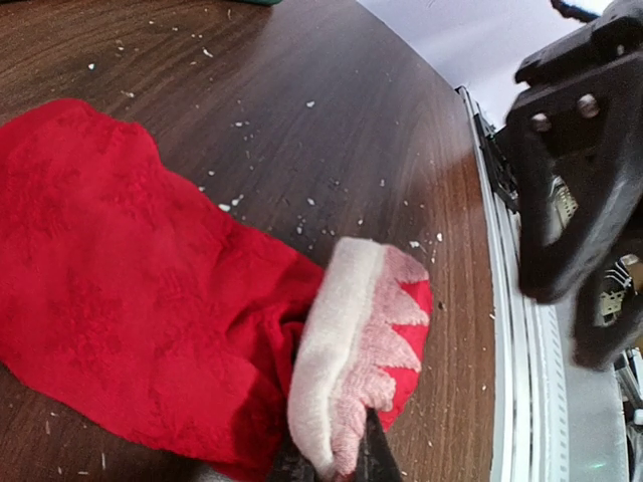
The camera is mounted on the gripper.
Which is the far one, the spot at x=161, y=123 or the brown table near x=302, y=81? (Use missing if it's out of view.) brown table near x=302, y=81
